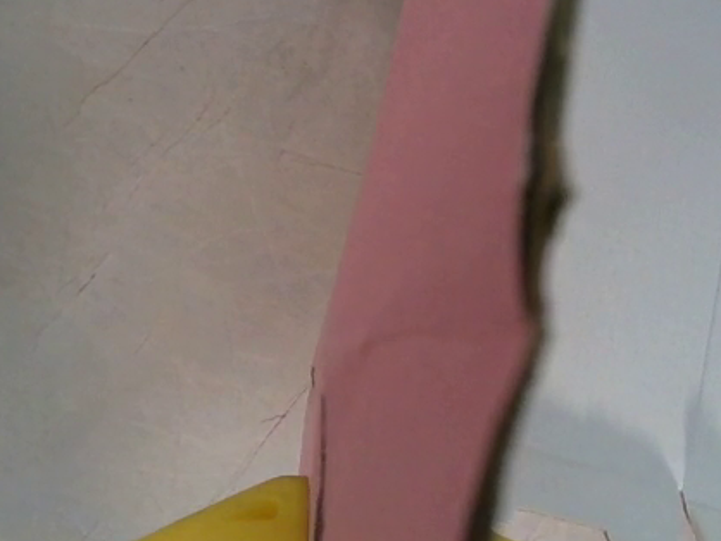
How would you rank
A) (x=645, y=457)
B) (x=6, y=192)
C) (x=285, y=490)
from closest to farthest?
1. (x=285, y=490)
2. (x=6, y=192)
3. (x=645, y=457)

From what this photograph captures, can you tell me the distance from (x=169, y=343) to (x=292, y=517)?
0.523 ft

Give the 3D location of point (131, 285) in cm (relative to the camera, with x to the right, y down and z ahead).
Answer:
(-7.7, 0.5, 22.4)

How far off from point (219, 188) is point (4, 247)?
0.242 feet

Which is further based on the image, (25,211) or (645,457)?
(645,457)

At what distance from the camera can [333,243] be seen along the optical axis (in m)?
0.241

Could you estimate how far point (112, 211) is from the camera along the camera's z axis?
223 millimetres

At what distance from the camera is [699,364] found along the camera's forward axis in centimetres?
27.2

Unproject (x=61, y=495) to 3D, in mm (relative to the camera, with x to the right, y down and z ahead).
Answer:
(-98, 74, 216)

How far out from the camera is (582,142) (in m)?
0.264

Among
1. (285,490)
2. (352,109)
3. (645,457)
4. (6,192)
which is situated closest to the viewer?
(285,490)

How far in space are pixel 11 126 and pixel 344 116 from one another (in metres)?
0.114

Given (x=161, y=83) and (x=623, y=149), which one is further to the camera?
(x=623, y=149)

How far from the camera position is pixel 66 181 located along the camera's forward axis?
22.0 cm

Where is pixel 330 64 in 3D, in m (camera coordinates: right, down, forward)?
(-0.011, -0.074, 0.243)

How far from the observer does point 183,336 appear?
22.7 centimetres

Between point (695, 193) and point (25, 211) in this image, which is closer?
point (25, 211)

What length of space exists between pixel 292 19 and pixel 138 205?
86 millimetres

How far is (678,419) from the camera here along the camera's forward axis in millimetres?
268

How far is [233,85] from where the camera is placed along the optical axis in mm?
235

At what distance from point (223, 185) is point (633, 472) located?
0.611 feet

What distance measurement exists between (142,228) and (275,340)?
0.059 metres

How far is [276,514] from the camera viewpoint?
0.260ft
